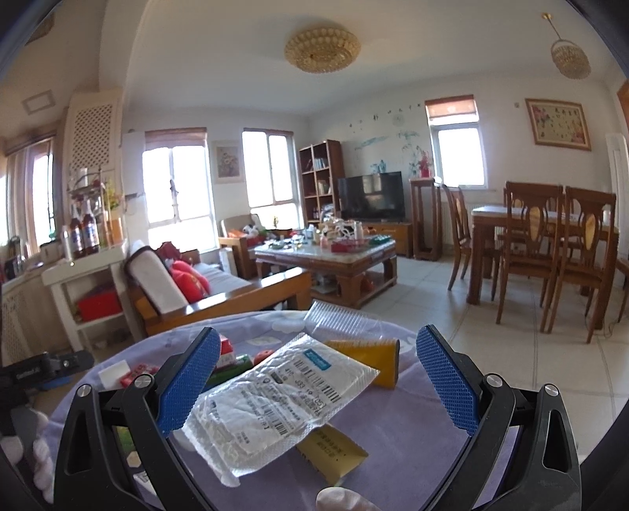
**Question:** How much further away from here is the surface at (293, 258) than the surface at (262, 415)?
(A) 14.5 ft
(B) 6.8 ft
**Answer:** (B)

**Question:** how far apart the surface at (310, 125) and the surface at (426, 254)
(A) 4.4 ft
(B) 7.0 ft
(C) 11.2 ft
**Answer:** (C)

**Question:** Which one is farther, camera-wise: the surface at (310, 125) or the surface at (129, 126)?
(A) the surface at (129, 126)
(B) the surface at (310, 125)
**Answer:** (B)

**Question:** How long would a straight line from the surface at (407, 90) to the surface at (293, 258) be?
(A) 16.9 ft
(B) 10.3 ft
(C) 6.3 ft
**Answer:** (B)

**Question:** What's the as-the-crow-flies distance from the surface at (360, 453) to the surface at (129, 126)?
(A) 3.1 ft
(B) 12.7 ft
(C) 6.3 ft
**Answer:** (B)

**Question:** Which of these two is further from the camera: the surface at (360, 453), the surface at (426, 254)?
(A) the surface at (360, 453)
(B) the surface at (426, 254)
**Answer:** (B)

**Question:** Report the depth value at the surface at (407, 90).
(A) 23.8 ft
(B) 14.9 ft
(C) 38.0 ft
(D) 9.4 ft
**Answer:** (D)

